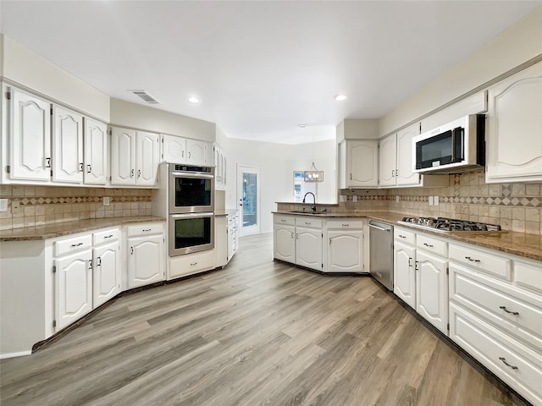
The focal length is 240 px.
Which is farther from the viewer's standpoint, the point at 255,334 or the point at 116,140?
the point at 116,140

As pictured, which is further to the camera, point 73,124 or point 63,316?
point 73,124

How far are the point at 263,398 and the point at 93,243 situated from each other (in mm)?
2158

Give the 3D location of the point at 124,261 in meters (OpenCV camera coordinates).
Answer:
(-1.77, 0.71, 2.93)

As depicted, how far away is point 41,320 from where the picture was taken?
1.93 meters

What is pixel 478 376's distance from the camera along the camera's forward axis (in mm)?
1610

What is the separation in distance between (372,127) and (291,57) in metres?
2.23

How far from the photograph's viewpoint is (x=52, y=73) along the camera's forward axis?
2.29 m

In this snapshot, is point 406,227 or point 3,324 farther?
point 406,227

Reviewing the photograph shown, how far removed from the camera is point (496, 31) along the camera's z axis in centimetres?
180

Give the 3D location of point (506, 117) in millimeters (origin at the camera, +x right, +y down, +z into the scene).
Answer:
(1761, -642, 1808)

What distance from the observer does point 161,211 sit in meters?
3.33

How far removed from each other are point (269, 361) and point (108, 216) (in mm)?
2867

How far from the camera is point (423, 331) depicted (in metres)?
2.16

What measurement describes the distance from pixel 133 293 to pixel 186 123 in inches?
99.4

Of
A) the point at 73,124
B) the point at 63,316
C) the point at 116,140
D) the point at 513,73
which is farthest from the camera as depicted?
the point at 116,140

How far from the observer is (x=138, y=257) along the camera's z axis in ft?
9.89

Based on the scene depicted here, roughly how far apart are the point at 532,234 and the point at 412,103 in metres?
1.85

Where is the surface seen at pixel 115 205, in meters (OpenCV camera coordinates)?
(-2.17, 0.03, 3.38)

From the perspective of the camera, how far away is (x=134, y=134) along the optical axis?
327 cm

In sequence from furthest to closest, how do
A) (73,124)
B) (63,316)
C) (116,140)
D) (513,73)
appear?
1. (116,140)
2. (73,124)
3. (63,316)
4. (513,73)

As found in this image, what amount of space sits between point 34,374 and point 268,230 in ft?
18.8

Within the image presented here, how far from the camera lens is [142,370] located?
1.69 metres
